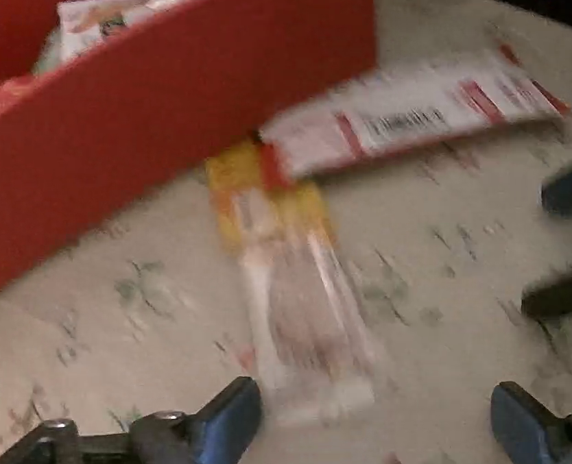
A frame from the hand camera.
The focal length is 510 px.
- What's the depth to point (213, 359)?
- 169 mm
- What's the depth to point (10, 147)?
- 166 mm
- What's the depth to point (334, 75)?
- 216 mm
